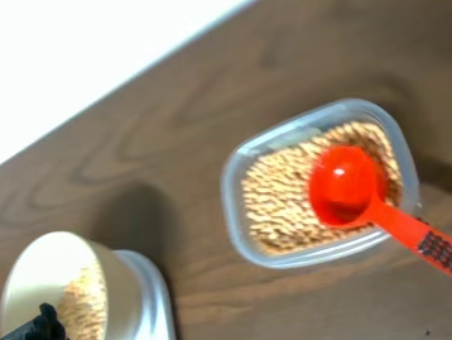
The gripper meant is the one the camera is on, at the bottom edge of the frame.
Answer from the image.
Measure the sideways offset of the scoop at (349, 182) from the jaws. right by 7.3 centimeters
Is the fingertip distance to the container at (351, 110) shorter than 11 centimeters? no
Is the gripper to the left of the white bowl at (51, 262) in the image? no
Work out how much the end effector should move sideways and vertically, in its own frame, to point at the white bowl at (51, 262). left by 23.6 centimeters; down by 20.2 centimeters
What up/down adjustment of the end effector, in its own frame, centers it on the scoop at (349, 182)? down by 6.5 centimeters
